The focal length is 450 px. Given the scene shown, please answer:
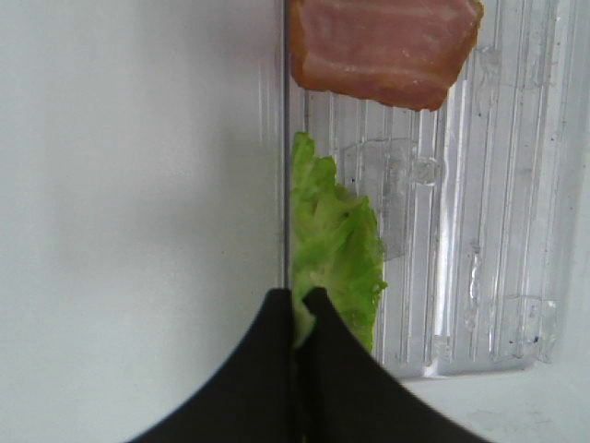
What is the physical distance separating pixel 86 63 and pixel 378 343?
159 millimetres

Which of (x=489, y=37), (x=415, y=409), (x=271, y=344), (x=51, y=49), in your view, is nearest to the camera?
(x=415, y=409)

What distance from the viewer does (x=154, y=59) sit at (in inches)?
6.46

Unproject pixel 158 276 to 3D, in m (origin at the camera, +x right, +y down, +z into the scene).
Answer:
(-0.053, 0.029, 0.177)

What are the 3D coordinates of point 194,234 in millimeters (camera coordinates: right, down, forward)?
(-38, 13, 177)

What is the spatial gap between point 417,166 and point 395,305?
0.060m

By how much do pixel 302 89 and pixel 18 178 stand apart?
10.8 centimetres

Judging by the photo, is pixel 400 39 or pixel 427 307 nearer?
pixel 400 39

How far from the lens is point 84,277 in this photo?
17.3cm

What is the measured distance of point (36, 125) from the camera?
161 millimetres

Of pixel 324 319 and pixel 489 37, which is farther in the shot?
pixel 489 37

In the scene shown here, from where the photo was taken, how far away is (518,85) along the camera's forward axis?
18.8 centimetres

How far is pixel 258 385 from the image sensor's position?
2.93 inches

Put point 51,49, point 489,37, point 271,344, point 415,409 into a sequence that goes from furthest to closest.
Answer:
1. point 489,37
2. point 51,49
3. point 271,344
4. point 415,409

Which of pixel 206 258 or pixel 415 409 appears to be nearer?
pixel 415 409

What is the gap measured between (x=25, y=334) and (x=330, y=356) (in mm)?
141

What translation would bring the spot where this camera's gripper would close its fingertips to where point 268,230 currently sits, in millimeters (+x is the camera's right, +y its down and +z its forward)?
(-10, -20, 61)

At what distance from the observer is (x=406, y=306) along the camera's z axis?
197 millimetres

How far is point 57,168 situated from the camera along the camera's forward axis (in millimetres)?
165

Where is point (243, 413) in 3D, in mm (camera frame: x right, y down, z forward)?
(-7, 30, 66)

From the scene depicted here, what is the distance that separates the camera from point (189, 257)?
0.178 m

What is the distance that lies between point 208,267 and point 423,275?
91 millimetres

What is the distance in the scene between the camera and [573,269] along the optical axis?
20.8cm

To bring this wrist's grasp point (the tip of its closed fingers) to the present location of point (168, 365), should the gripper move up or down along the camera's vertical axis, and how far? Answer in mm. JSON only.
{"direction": "down", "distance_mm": 34}

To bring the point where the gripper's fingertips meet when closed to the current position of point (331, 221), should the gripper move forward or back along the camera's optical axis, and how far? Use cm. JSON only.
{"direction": "forward", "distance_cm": 4.9}

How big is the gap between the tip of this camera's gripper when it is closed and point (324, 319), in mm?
25

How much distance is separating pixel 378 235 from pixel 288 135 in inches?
2.21
